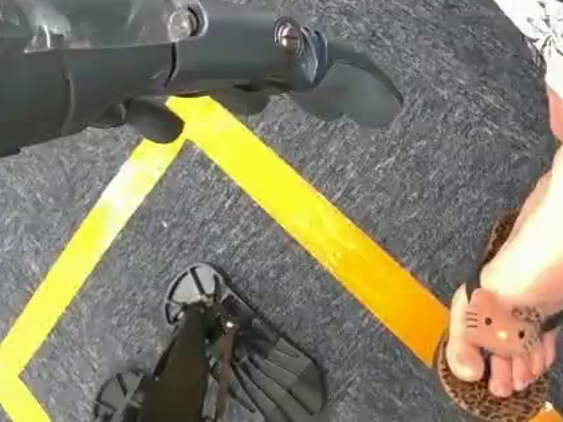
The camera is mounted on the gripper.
Of the point at column 361, row 299 and the point at column 118, row 357, the camera is farther from the point at column 118, row 357.
